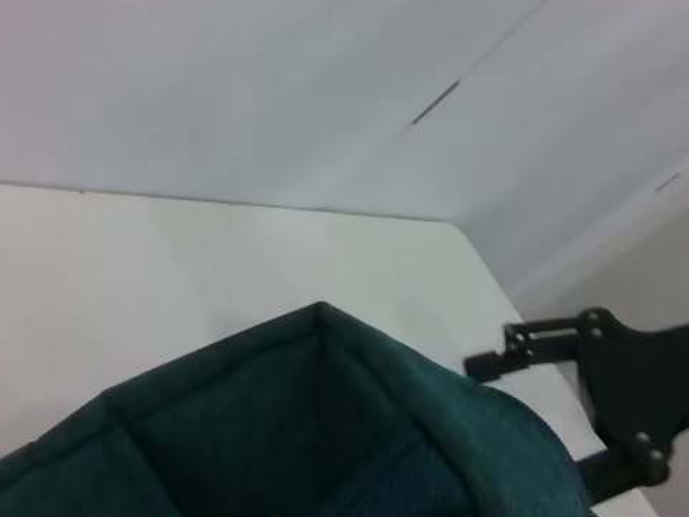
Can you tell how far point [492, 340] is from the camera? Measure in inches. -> ~30.9 in
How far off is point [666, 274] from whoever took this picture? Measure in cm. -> ~150.9 cm
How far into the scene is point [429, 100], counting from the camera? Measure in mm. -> ~598 mm
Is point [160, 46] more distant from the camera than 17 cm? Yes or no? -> Yes
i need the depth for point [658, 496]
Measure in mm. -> ~1545 mm
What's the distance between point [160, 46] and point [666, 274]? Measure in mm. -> ~1276 mm
